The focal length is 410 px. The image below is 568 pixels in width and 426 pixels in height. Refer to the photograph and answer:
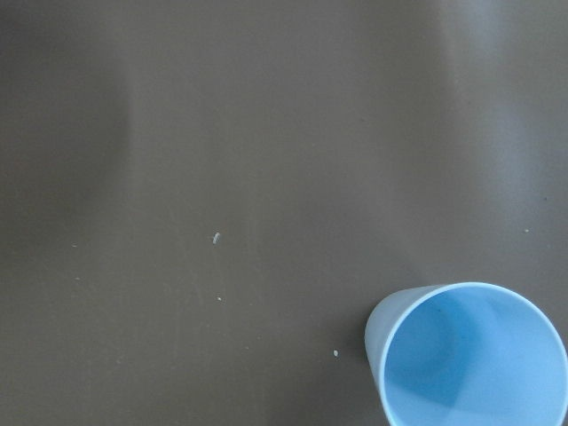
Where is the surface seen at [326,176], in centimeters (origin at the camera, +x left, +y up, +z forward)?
(-2.6, 2.4, 25.6)

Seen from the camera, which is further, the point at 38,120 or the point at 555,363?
the point at 38,120

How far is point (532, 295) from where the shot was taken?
250 millimetres

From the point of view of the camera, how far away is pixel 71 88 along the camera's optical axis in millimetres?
261

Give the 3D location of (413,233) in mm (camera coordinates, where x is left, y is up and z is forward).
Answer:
(-79, -11, 253)

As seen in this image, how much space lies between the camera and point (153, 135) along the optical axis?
0.258 metres

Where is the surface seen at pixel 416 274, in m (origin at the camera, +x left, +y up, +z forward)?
(-0.080, -0.036, 0.250)

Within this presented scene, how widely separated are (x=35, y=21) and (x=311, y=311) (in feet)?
0.839

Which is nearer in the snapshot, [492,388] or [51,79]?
[492,388]

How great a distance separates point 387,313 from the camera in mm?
213

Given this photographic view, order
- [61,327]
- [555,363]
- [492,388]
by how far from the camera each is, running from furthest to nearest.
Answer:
[61,327] → [492,388] → [555,363]

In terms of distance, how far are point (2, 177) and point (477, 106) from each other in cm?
30.1

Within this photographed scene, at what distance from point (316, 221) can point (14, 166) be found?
190mm

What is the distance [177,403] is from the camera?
0.241 meters

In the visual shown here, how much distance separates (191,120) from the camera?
0.259 metres

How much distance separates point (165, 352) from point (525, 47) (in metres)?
0.297

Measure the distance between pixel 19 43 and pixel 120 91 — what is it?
74 mm

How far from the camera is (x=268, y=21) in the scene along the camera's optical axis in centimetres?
26.7

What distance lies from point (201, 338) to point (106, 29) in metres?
0.205

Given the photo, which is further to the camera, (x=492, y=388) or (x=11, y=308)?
(x=11, y=308)

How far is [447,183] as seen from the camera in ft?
0.842

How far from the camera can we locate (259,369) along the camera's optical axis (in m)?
0.244

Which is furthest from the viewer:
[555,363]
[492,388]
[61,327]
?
[61,327]
